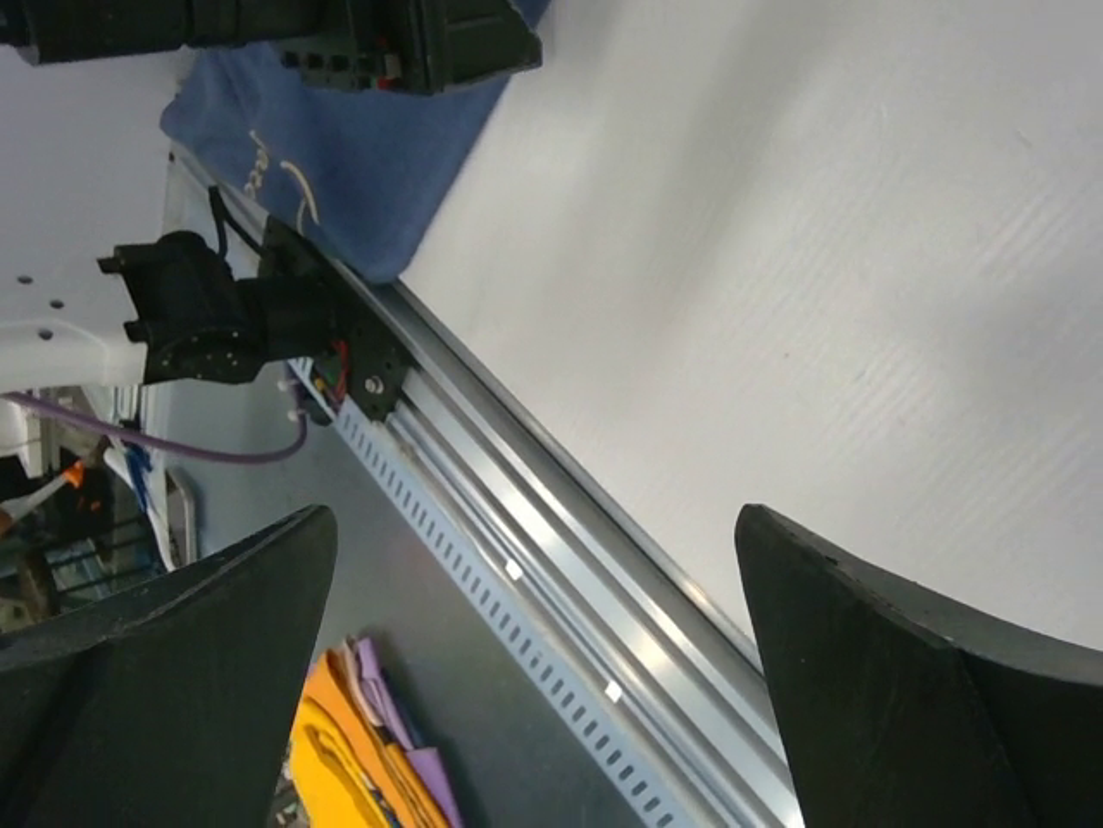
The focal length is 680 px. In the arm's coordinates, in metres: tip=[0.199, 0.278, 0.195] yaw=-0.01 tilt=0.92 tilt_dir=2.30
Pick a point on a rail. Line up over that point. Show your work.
Rail: pixel (569, 552)
Going straight down, the gripper lands at: (825, 393)
Offset right in the image ≈ -0.143 m
Offset up in the image ≈ -0.120 m
Image right, in the arm's axes = (cos(yaw), sin(yaw)) = (cos(-0.01), sin(-0.01)) = (1.000, -0.010)
Image up, in the arm's axes = (-sin(yaw), cos(yaw)) = (0.010, 1.000)
Move = offset right * image right + offset up * image up = -0.143 * (1.000, -0.010) + (-0.120) * (0.010, 1.000) = (-0.144, -0.119) m
Target = tip + move = (0.199, 0.278) + (-0.144, -0.119) = (0.055, 0.159) m
Length of the move = sqrt((-0.144)^2 + (-0.119)^2) = 0.187 m
Lined up before moving (within 0.02 m)? 0.187 >= 0.02, so no
